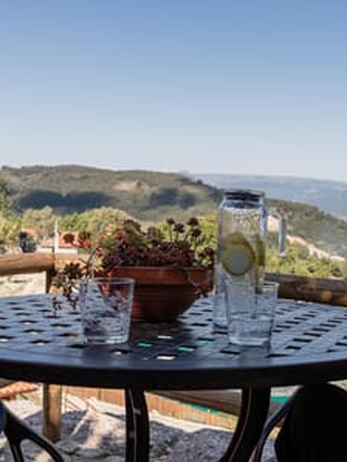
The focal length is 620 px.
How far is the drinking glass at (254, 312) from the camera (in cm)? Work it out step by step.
Edges: (264, 282), (263, 346)
Actual size ≈ 13.2 cm
Size in the image = sqrt((264 - 263)^2 + (346 - 282)^2) = 64 px
Distance from the camera = focal length * actual size / size in the image = 620 * 13.2 / 64 = 127.9 cm
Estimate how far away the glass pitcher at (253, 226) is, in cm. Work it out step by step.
Edges: (233, 188), (225, 327)
Actual size ≈ 30.4 cm
Size in the image = sqrt((233 - 225)^2 + (327 - 188)^2) = 139 px
Distance from the camera = focal length * actual size / size in the image = 620 * 30.4 / 139 = 135.6 cm
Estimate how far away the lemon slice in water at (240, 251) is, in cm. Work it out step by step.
Edges: (237, 231), (237, 276)
Actual size ≈ 9.5 cm
Size in the image = 276 - 231 = 45 px
Distance from the camera = focal length * actual size / size in the image = 620 * 9.5 / 45 = 130.9 cm
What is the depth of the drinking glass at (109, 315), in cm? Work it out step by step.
Edges: (105, 277), (105, 345)
Actual size ≈ 13.8 cm
Size in the image = 345 - 277 = 68 px
Distance from the camera = focal length * actual size / size in the image = 620 * 13.8 / 68 = 125.8 cm
